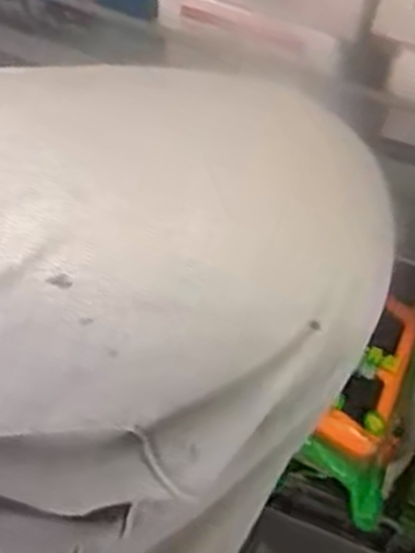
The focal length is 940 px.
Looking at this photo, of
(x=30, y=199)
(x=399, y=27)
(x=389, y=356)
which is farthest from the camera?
(x=389, y=356)

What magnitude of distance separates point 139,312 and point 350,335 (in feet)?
0.22

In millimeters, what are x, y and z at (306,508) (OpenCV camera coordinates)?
(60, 140, 576)

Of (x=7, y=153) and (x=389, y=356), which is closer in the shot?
(x=7, y=153)

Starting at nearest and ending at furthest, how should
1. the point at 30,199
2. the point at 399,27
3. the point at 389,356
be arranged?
the point at 30,199 → the point at 399,27 → the point at 389,356

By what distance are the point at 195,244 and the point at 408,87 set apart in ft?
0.39

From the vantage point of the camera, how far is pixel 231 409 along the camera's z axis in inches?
11.89

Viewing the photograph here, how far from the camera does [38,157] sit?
273 millimetres

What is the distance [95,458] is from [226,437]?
0.176ft

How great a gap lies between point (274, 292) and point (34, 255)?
0.07m

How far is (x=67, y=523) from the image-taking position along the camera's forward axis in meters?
0.38

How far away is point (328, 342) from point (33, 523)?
16.8 cm

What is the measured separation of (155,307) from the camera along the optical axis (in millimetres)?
277

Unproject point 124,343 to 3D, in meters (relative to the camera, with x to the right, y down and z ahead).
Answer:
(-0.025, 0.020, 0.287)

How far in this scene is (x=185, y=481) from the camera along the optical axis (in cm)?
30.6

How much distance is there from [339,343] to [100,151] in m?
0.10

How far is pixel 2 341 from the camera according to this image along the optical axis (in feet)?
0.94

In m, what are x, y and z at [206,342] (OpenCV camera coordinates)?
(-0.001, 0.020, 0.287)

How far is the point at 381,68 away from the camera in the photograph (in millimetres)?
337

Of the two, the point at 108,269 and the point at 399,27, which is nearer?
the point at 108,269

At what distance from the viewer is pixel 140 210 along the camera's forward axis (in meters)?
0.27

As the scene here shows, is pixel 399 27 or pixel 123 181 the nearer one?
pixel 123 181

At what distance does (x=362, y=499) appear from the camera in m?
0.52
